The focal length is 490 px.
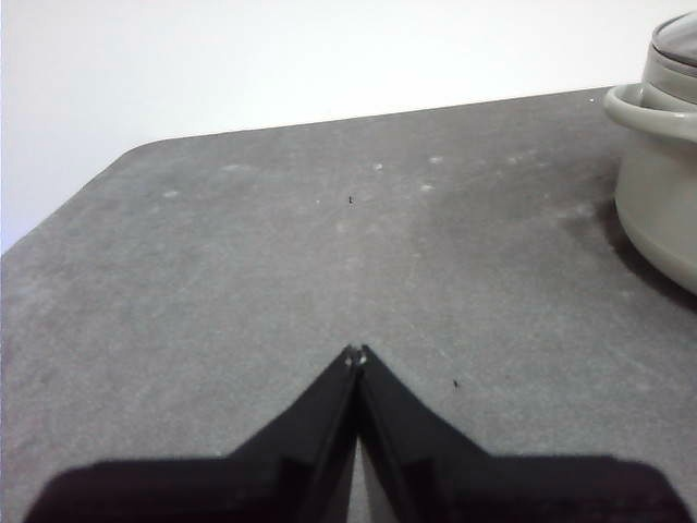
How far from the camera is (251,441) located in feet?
0.276

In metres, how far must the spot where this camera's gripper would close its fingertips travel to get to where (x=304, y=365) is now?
0.186

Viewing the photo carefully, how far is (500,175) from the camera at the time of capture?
491 mm

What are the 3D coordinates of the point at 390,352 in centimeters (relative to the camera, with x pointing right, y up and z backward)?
(2.1, -5.5, -30.2)

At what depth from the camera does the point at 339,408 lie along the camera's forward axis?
0.311 ft

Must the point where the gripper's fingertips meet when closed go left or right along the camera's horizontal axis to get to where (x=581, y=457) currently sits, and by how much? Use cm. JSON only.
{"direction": "right", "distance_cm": 2.5}

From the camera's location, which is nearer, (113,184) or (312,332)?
(312,332)

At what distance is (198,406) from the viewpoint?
0.940ft

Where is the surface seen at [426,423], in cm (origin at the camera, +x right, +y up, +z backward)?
(1.2, -2.9, -8.9)

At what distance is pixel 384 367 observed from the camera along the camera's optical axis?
0.115 m

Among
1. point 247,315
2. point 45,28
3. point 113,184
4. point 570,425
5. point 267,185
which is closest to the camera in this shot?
point 570,425

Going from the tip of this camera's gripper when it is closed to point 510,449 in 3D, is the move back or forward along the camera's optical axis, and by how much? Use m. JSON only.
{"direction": "forward", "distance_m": 0.113}

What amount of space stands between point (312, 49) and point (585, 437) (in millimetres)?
608

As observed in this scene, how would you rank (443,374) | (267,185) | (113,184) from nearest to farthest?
(443,374)
(267,185)
(113,184)

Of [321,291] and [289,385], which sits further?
[321,291]

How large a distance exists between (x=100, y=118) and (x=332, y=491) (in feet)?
2.610

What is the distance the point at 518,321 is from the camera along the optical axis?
1.015ft

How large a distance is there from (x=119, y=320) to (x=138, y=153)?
430 millimetres

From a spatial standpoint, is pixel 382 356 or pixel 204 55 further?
pixel 204 55

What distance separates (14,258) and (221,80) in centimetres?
37.0

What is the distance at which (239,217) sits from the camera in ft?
1.611

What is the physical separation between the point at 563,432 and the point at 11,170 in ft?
2.859

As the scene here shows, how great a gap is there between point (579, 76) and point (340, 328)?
571 mm

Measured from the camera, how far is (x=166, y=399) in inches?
11.61

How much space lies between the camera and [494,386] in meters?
0.270

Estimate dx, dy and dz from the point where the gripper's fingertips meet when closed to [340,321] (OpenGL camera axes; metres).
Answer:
(-0.012, -0.011, -0.210)

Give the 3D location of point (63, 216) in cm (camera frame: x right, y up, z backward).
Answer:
(-32.7, 5.1, -55.5)
